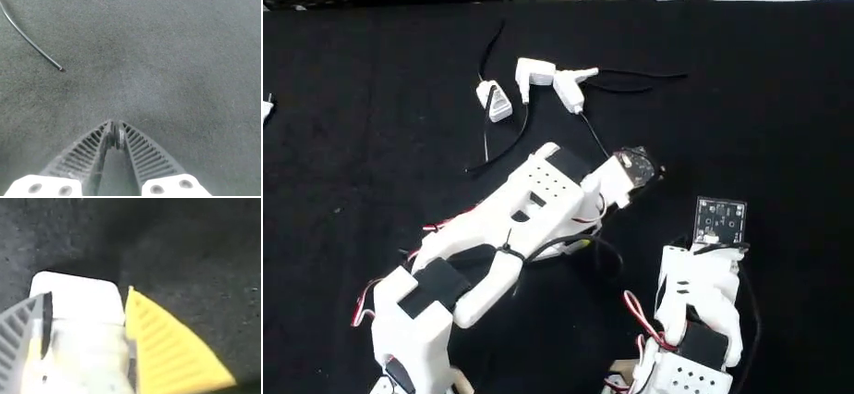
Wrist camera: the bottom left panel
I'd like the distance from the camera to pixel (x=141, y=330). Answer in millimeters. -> The camera is 114 mm from pixel (x=141, y=330).
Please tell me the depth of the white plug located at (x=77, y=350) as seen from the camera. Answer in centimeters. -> It's 11.5 cm away.
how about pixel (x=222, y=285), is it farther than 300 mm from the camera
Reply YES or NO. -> NO
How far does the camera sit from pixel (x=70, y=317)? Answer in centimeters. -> About 12.5 cm.
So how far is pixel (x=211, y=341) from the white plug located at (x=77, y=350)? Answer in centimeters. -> Roughly 6.2 cm.
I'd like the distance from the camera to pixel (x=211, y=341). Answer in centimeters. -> Depth: 16.0 cm.
